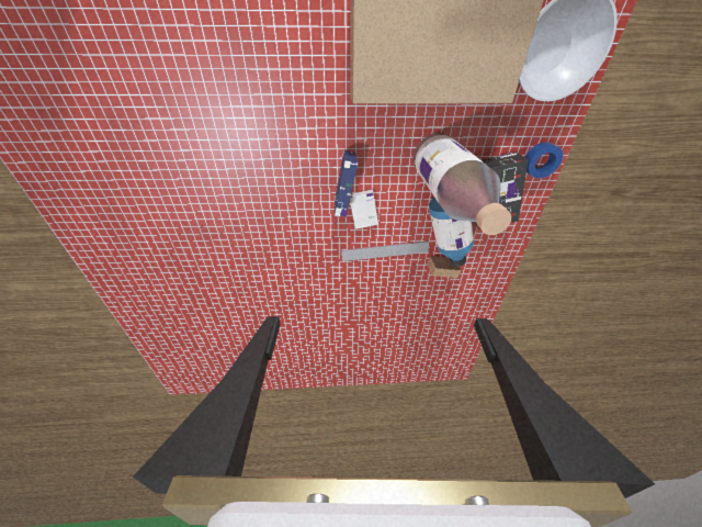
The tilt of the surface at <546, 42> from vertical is 90°.
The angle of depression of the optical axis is 53°.
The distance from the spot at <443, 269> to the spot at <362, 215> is 0.191 metres.
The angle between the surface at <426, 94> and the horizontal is 0°.
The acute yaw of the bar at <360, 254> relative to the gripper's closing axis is 5°.
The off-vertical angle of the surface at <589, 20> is 44°.
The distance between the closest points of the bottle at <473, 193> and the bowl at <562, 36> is 0.097 metres.
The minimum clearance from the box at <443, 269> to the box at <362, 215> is 0.139 metres.
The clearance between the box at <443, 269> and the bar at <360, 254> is 0.013 metres.
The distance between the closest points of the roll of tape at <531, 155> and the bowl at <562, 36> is 0.073 metres.
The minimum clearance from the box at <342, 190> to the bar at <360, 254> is 0.100 metres.
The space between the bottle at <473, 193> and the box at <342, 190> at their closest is 0.093 metres.
